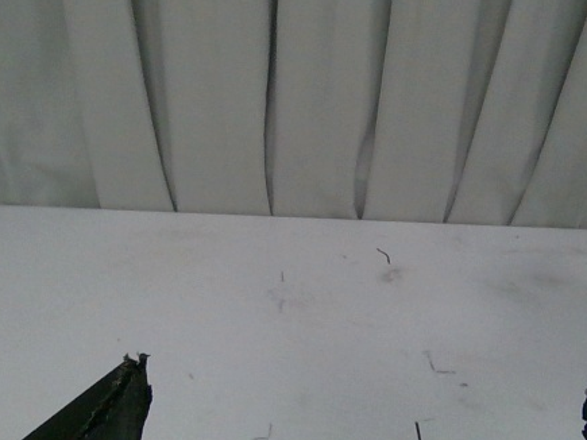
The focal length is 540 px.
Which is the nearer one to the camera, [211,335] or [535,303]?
[211,335]

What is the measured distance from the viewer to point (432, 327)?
0.516 m

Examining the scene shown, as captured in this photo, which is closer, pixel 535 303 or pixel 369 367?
pixel 369 367

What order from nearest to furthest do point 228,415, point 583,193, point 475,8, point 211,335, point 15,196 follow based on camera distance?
point 228,415, point 211,335, point 475,8, point 583,193, point 15,196

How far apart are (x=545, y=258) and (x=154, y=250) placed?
46.3 cm

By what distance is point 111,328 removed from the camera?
0.508 m

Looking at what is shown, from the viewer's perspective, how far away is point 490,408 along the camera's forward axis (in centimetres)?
42.4

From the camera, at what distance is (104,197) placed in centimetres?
69.8

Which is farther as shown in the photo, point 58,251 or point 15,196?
point 15,196

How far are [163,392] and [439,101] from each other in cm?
41.3

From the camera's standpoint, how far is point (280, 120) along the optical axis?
62.1 cm

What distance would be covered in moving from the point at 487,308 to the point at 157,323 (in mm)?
332

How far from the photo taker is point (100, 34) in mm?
571

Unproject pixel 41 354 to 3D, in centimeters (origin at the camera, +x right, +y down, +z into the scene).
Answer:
(-22.3, 11.9, 47.4)

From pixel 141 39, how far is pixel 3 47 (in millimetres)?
152

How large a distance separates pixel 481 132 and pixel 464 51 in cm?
9.7

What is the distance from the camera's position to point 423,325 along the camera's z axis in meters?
0.517

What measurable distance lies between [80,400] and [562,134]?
0.634 metres

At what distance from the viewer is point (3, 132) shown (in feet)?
2.149

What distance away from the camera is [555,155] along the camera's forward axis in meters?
0.624

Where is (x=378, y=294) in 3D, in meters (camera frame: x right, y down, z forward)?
(0.090, 0.079, 0.561)

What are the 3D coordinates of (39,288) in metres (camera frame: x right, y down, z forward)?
(-0.263, 0.071, 0.563)

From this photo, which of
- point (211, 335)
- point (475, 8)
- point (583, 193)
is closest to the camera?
point (211, 335)
